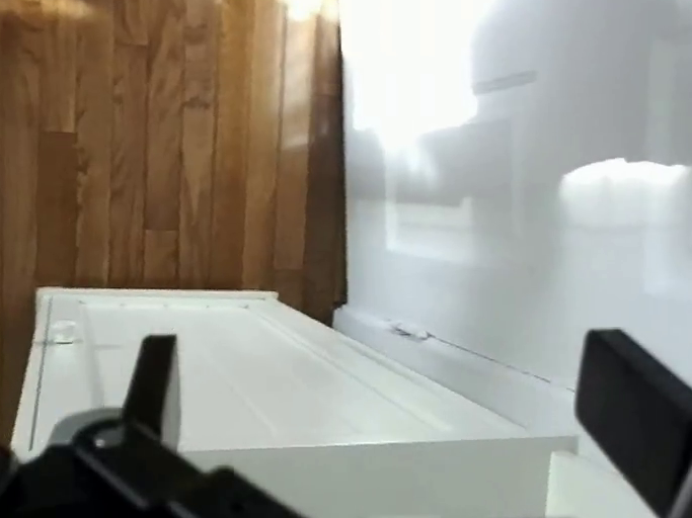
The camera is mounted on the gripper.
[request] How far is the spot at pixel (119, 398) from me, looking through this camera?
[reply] Roughly 575 millimeters.
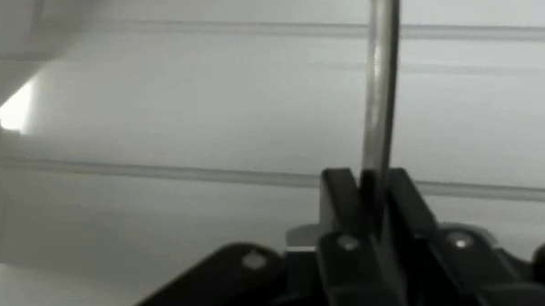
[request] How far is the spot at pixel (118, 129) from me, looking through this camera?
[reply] Roughly 627 millimeters.
